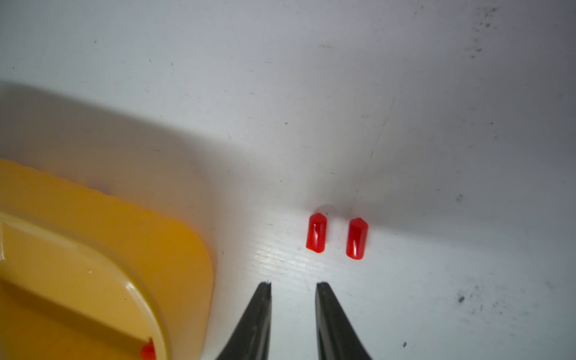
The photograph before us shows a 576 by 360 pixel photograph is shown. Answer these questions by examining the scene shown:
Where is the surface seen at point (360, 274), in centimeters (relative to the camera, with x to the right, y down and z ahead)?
(4.9, 6.1, 13.9)

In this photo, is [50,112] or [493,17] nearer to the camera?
[493,17]

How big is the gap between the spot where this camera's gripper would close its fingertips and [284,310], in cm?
7.1

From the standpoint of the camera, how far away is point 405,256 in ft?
0.43

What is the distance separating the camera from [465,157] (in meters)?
0.12

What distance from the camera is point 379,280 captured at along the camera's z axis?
13.7 cm

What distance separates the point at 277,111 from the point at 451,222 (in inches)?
4.98

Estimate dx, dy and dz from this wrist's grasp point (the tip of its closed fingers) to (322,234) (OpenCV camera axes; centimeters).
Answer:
(2.1, -1.7, 3.6)

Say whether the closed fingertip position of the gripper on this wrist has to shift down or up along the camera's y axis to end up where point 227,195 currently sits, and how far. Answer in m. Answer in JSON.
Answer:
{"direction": "up", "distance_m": 0.040}

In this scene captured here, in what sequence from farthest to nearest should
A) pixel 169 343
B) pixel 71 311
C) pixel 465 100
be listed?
1. pixel 71 311
2. pixel 465 100
3. pixel 169 343

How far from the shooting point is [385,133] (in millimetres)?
123

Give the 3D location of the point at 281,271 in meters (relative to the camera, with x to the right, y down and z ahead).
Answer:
(-0.005, 0.063, 0.147)

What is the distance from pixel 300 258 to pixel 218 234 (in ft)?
0.20

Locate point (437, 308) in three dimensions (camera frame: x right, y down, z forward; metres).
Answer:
(0.099, 0.080, 0.134)

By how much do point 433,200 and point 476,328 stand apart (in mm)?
87

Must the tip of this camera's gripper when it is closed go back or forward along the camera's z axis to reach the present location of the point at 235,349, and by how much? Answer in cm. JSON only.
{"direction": "back", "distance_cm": 3.5}

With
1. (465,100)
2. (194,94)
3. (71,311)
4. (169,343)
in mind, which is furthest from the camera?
(71,311)

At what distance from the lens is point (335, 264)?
0.460ft

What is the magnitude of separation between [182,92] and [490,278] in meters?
0.23

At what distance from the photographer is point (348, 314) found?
0.474 ft

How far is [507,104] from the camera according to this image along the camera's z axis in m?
0.11

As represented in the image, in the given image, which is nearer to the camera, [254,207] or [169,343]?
[169,343]

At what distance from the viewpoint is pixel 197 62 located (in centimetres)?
13.4

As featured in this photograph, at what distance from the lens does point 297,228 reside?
0.461 ft

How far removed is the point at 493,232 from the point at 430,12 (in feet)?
0.41

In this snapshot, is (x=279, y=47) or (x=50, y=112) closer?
(x=279, y=47)

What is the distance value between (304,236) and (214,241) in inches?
2.68
